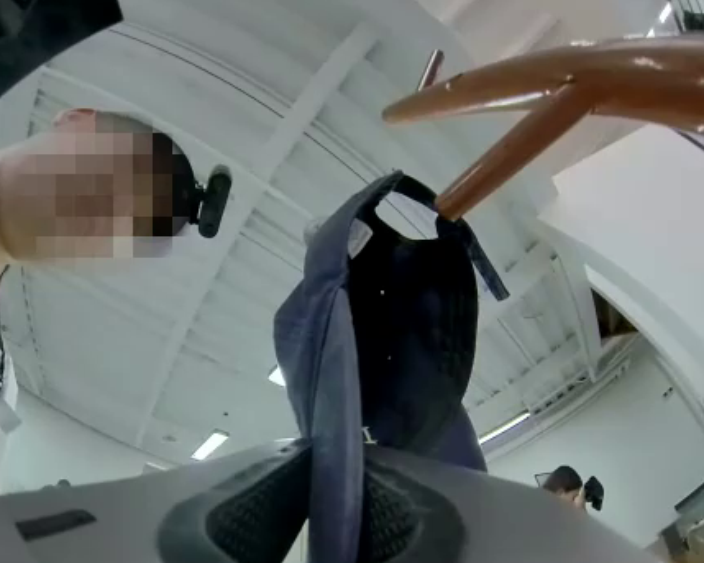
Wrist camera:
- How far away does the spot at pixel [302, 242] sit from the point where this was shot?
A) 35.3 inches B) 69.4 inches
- B) 69.4 inches
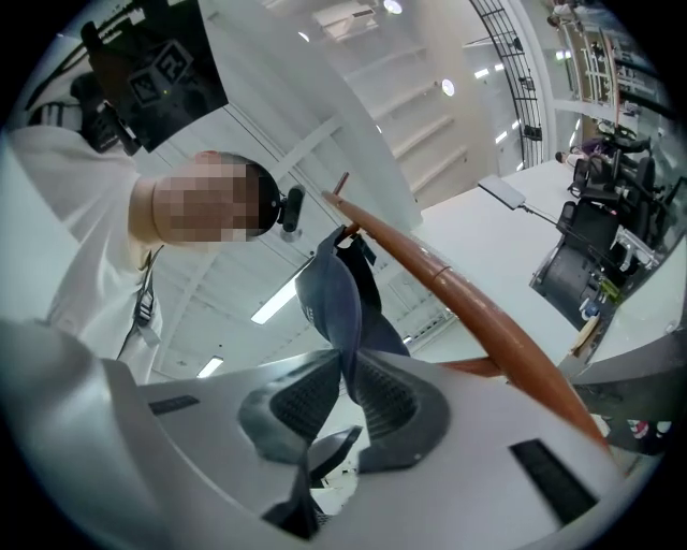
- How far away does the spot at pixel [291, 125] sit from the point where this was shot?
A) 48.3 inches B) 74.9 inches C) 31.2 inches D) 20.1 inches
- A) 48.3 inches
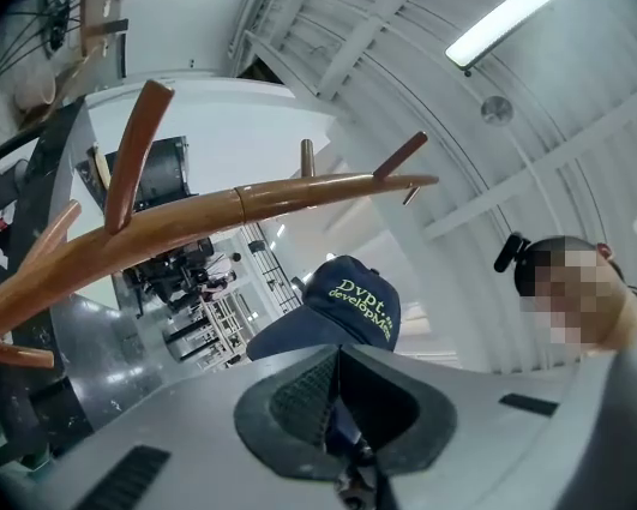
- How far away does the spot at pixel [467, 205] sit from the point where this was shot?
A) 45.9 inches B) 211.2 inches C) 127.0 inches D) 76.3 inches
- A) 45.9 inches
